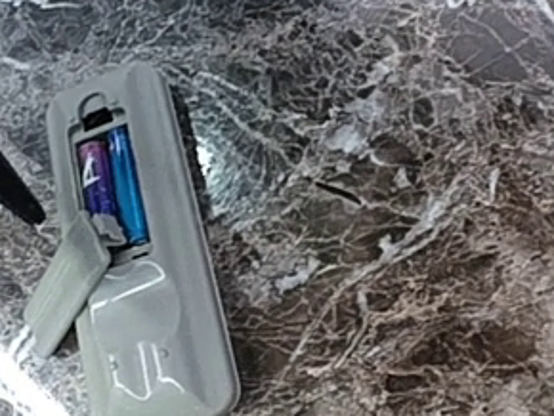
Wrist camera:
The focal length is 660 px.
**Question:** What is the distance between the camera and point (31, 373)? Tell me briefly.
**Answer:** 8.9 inches, roughly.

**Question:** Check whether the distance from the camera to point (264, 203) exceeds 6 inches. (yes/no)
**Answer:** yes

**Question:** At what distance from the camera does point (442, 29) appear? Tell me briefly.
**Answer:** Point (442, 29) sits about 9.0 inches away.

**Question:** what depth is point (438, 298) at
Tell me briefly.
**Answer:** It's about 8.0 inches away.

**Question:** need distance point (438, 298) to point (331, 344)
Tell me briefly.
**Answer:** Somewhere around 1.4 inches.

